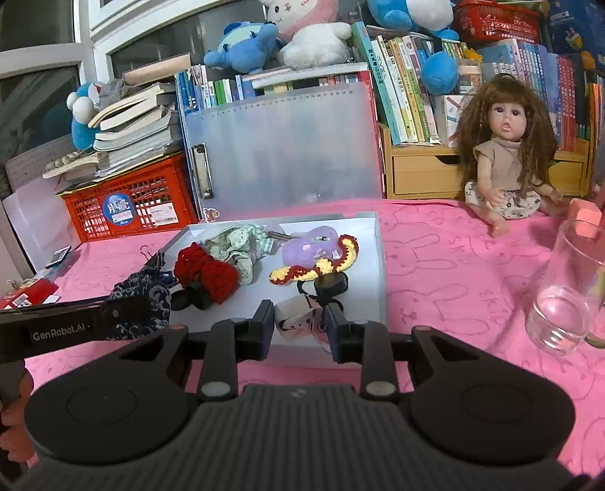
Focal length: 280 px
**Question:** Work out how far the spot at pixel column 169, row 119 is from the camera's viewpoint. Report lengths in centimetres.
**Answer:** 43.1

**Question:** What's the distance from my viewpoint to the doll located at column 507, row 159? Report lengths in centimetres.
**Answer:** 34.2

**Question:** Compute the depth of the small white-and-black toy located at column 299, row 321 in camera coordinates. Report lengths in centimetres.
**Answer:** 13.6

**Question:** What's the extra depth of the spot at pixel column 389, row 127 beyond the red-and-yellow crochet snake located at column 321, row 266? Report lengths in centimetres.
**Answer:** 16.6

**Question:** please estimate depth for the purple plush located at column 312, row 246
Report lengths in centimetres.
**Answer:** 32.4

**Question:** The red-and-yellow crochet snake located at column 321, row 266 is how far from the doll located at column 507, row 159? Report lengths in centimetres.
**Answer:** 34.4

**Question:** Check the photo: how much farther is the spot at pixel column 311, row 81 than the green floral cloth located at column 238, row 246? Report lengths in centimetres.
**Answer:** 11.5

